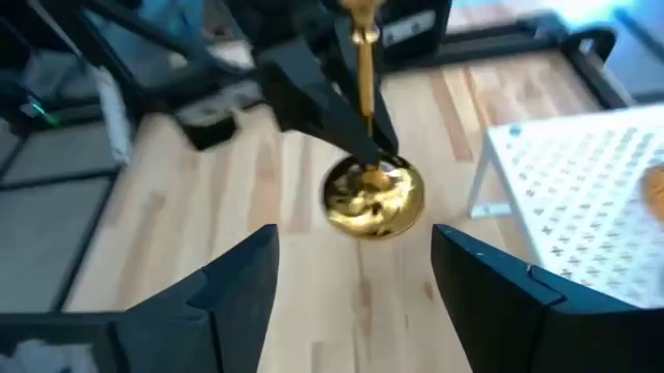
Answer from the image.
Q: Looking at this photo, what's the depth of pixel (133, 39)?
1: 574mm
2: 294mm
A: 1
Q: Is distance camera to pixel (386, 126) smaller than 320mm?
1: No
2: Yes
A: 2
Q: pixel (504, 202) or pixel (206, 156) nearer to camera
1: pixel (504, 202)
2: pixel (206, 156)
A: 1
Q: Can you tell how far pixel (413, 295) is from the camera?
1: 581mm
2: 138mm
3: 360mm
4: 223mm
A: 3
